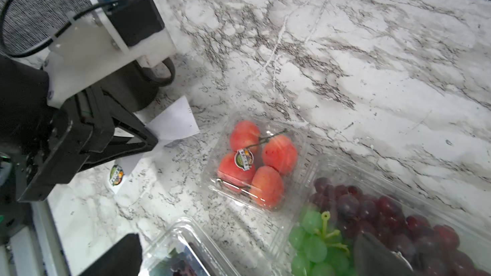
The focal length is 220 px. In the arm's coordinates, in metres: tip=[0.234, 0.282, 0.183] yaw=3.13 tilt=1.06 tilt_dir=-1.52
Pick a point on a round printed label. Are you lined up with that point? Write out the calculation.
Round printed label: pixel (244, 158)
Spot straight below the gripper: (267, 269)
Gap right in the picture ≈ -0.021 m
Gap up in the picture ≈ 0.101 m
Picture right, in the arm's axes = (cos(yaw), sin(yaw)) = (cos(3.13), sin(3.13)) = (-1.000, 0.012)
Picture up, in the arm's axes = (-sin(yaw), cos(yaw)) = (-0.012, -1.000)
Move = gap right · picture right + gap up · picture up = -0.021 · (-1.000, 0.012) + 0.101 · (-0.012, -1.000) = (0.020, -0.101) m
New position = tip + move = (0.234, 0.282) + (0.020, -0.101) = (0.254, 0.181) m
Distance to move = √(0.020² + (-0.101)²) = 0.103 m
Lined up (within 0.02 m)? 0.103 ≥ 0.02, so no
